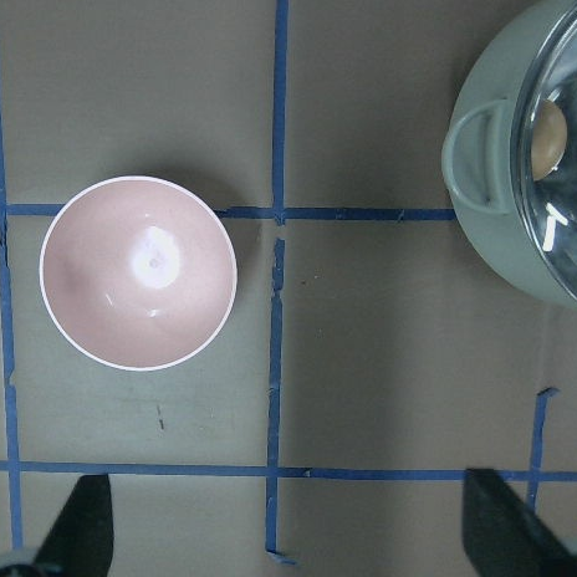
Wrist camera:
**Question:** Compute the lateral displacement of the brown egg from the center of the fingertips.
Options: right 20.6 centimetres | left 20.6 centimetres
**Answer:** right 20.6 centimetres

**Question:** Compute the lateral displacement of the pink bowl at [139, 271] from the center of the fingertips.
Options: right 9.7 centimetres | left 9.7 centimetres
**Answer:** left 9.7 centimetres

**Question:** Compute the lateral displacement of the lid from the center of the fingertips.
Options: left 24.6 centimetres | right 24.6 centimetres
**Answer:** right 24.6 centimetres

**Question:** How much further along its pointing direction must the tool tip go to reach the level of the lid?
Options: 29.7 centimetres | 125.2 centimetres | 61.0 centimetres
**Answer:** 29.7 centimetres

